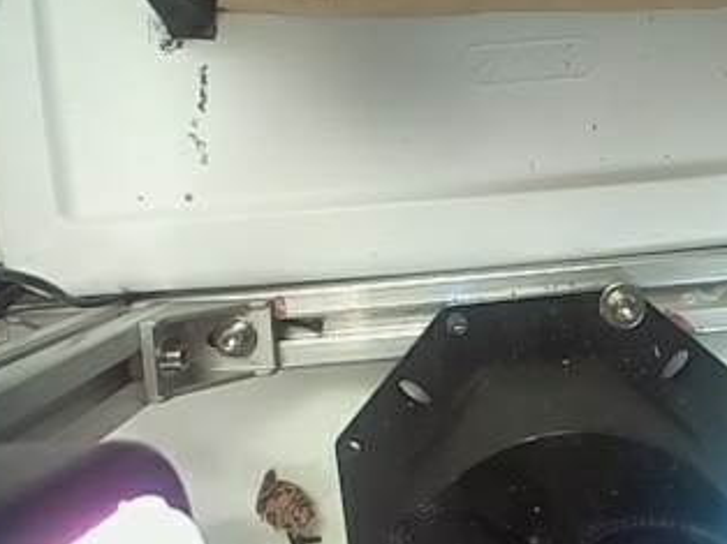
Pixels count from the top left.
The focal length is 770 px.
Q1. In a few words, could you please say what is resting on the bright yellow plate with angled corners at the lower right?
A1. That plate is actually black, not yellow.

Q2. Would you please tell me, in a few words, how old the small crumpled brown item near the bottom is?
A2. Sorry, the photo can't show its age.

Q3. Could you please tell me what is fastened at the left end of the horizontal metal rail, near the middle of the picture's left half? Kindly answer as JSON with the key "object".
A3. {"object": "metal corner bracket"}

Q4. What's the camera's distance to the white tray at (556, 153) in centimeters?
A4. about 28.4 centimetres

